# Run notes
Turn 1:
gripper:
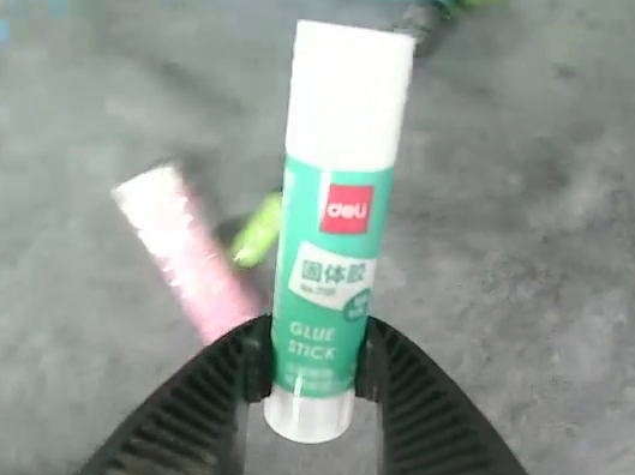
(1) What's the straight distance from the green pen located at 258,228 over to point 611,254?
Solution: Around 4.6 inches, point to point.
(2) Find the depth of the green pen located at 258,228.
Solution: Roughly 6.8 inches.
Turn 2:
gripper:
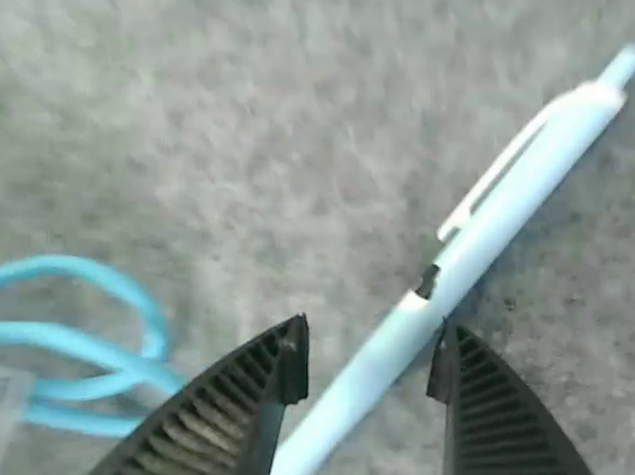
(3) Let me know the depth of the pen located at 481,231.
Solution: It's about 4.9 inches away.
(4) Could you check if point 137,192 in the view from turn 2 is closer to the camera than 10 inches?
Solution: yes
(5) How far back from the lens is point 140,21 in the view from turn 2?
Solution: Depth: 6.1 inches.
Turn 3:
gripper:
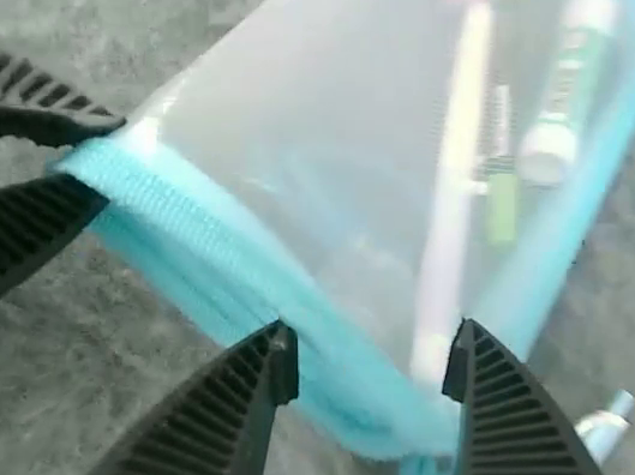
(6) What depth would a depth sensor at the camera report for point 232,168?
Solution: Somewhere near 6.9 inches.
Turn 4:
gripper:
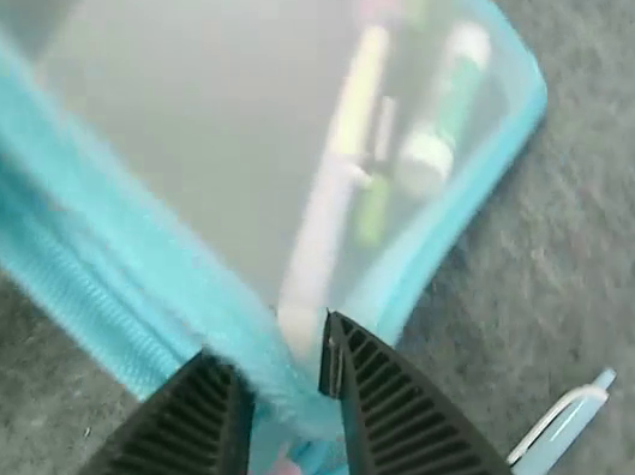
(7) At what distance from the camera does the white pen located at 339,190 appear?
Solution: It's 8.0 inches away.
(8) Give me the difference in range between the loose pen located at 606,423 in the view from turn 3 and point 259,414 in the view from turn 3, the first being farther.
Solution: Depth difference is 3.6 inches.
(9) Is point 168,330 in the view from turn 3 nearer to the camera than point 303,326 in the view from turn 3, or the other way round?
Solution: The closer one is point 303,326 in the view from turn 3.
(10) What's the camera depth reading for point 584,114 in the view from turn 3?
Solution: Point 584,114 in the view from turn 3 sits about 8.8 inches away.
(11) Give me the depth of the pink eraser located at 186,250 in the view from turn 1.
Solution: The camera is 6.5 inches from the pink eraser located at 186,250 in the view from turn 1.
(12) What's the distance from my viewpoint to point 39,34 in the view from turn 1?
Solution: Its depth is about 6.4 inches.
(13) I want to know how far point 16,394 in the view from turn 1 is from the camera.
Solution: I'd estimate 7.9 inches.
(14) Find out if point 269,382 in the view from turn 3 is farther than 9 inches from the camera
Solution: no
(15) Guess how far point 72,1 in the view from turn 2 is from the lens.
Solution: Roughly 6.4 inches from the viewpoint.
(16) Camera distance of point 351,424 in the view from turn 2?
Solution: Maybe 5.4 inches.
